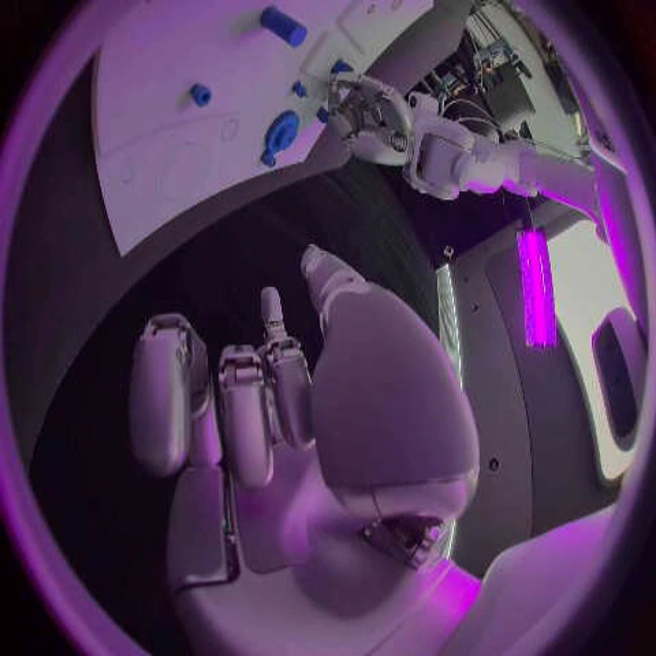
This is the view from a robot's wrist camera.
Relative to the camera, pixel 239,131 sits at a depth of 0.162 metres.
In camera coordinates, pixel 182,202 has a depth of 0.169 metres.
From the viewpoint of this photo, pixel 219,167 is 0.182 metres away.
Straight-line distance, pixel 239,131 to pixel 219,167: 0.046 metres.
